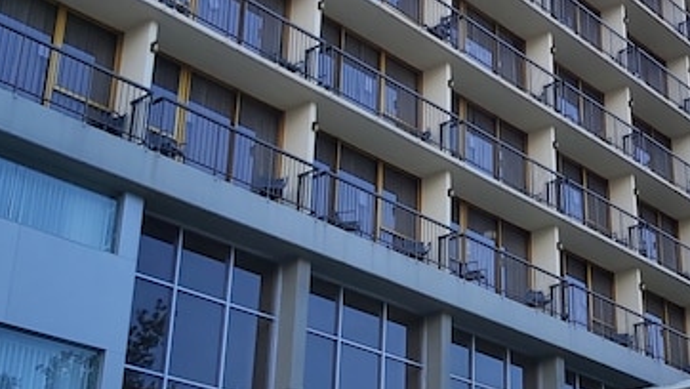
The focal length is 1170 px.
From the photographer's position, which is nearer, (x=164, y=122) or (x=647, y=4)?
(x=164, y=122)

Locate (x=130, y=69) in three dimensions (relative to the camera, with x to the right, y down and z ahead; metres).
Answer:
(-3.51, -2.07, 20.44)

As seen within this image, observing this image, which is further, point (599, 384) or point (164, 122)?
point (599, 384)

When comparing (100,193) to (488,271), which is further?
(488,271)

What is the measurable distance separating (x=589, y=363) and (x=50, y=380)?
44.6ft

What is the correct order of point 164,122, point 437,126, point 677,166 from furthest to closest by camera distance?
point 677,166 → point 437,126 → point 164,122

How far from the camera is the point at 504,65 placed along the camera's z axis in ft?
95.0

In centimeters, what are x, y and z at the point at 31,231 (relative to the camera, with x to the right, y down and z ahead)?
(-445, 55, 1777)

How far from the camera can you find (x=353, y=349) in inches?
883

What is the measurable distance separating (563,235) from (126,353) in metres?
12.3

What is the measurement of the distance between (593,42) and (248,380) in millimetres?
15991

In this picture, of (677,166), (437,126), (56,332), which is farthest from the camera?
(677,166)

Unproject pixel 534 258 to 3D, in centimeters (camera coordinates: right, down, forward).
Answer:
(445, 150, 2729)

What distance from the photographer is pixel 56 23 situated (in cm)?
2055

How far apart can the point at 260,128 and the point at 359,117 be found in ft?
6.44

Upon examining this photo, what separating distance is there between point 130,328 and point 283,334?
9.24ft

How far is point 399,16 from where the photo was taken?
2500cm

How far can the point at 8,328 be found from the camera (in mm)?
17279

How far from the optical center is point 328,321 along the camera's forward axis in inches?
874

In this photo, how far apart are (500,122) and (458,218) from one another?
332cm

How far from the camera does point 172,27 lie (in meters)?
20.9

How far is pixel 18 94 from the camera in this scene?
1854cm

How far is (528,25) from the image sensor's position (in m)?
29.3
